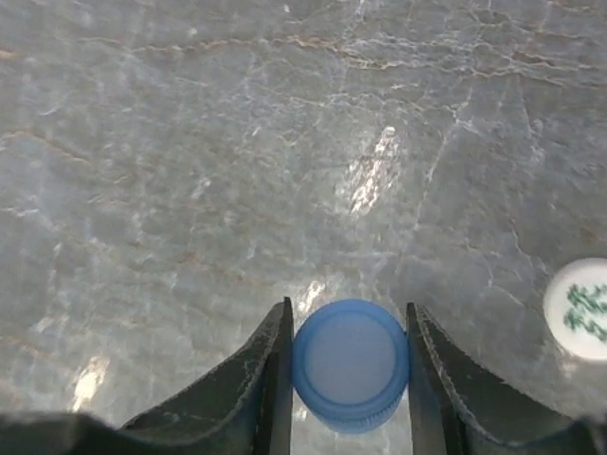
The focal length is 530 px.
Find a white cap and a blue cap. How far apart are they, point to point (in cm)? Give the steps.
White cap: pixel (599, 311), depth ≈ 15.5 cm
Blue cap: pixel (351, 347), depth ≈ 11.8 cm
Offset in the image plane ≈ 7.3 cm
Depth offset = 15.5 − 11.8 = 3.7 cm
Distance = √(offset in the image plane² + depth offset²) = √(7.3² + 3.7²) = 8.2 cm
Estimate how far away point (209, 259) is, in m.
0.206
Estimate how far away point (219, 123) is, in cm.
20.0
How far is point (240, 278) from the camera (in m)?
0.202
